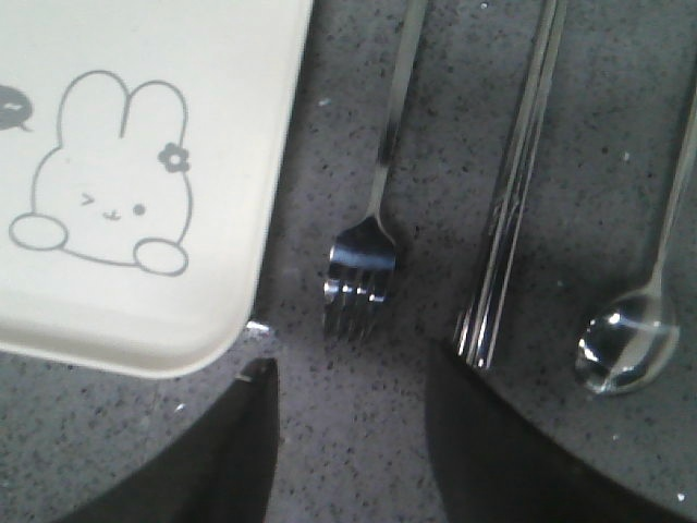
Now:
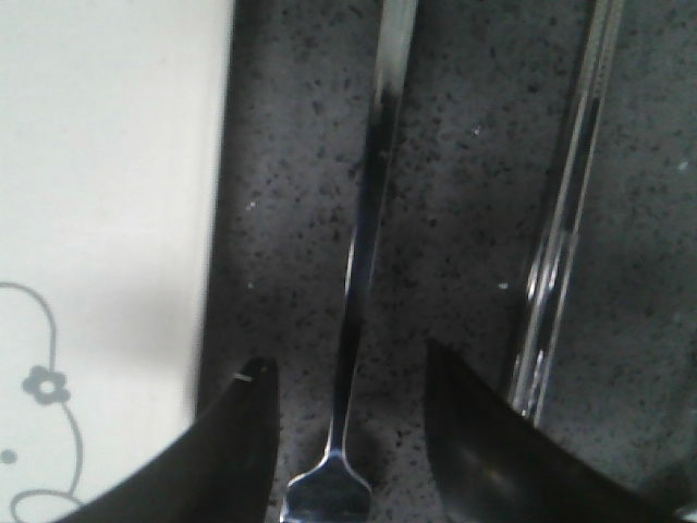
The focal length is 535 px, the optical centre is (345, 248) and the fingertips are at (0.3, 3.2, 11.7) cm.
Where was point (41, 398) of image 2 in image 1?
[169, 167]
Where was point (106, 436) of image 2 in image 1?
[210, 201]
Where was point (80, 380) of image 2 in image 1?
[197, 158]
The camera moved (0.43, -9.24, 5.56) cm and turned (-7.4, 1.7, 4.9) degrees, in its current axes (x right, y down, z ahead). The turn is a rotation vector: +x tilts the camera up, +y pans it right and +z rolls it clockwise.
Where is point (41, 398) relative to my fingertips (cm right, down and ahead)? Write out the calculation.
In image 1: (169, 167)
Lens distortion: small
With the camera's turn undone = (169, 167) rotated by (7.4, -1.7, -4.9) degrees = (137, 110)
Parallax in y = 110 − 398 = -288 px
Pixels from centre = 110 − 248 = -138 px
Depth = (focal length × move down − pixels from centre × move ahead) ÷ parallax = (535 × (-9.24) − (-138) × 5.56) ÷ (-288) = (-4943.4 − (-767.28)) ÷ (-288) = -4176.12 ÷ (-288) = 14.5 cm
Right of the camera ≈ -8.1 cm
Down from the camera ≈ 4.0 cm
From the fingertips = (right, down, depth) − fingertips = (-8.1, 4.0, 14.5) − (0.3, 3.2, 11.7) = (-8.4, 0.8, 2.8) cm
If I closed now, would that point be between the fingertips? no
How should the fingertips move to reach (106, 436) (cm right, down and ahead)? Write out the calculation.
In image 1: (210, 201)
Lens distortion: small
With the camera's turn undone = (210, 201) rotated by (7.4, -1.7, -4.9) degrees = (184, 142)
Parallax in y = 142 − 436 = -294 px
Pixels from centre = 142 − 248 = -106 px
Depth = (focal length × move down − pixels from centre × move ahead) ÷ parallax = (535 × (-9.24) − (-106) × 5.56) ÷ (-294) = (-4943.4 − (-589.36)) ÷ (-294) = -4354.04 ÷ (-294) = 14.8 cm
Right of the camera ≈ -6.5 cm
Down from the camera ≈ 5.1 cm
From the fingertips = (right, down, depth) − fingertips = (-6.5, 5.1, 14.8) − (0.3, 3.2, 11.7) = (-6.8, 1.9, 3.1) cm
If I closed now, would that point be between the fingertips? no
